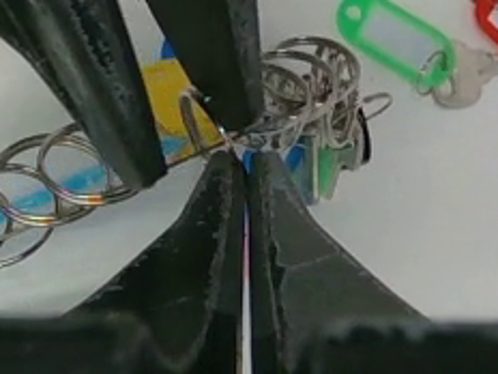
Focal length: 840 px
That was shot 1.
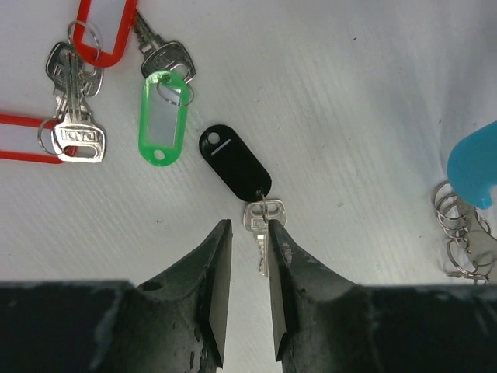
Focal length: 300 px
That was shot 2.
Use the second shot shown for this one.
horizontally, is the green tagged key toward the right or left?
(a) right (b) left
(b) left

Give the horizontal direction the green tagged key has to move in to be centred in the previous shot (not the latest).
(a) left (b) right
(a) left

